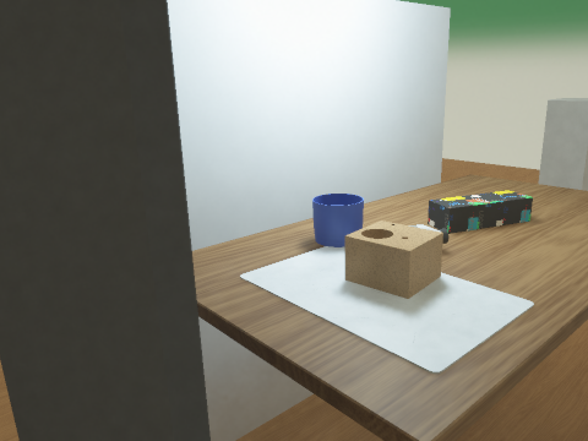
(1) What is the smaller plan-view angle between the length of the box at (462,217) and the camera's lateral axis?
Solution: approx. 19 deg
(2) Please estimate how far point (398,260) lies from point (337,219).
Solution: approx. 24.4 centimeters
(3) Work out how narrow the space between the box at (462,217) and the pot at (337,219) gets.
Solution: approx. 18.6 centimeters
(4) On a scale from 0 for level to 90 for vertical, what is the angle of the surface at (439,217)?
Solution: approx. 90 deg
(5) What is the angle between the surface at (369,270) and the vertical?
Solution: approx. 0 deg
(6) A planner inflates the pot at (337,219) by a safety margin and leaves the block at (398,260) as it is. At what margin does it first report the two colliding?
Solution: approx. 9.5 centimeters
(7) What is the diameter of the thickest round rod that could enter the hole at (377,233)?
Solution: approx. 5.4 centimeters
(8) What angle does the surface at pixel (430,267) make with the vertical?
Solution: approx. 0 deg
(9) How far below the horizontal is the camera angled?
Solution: approx. 16 deg
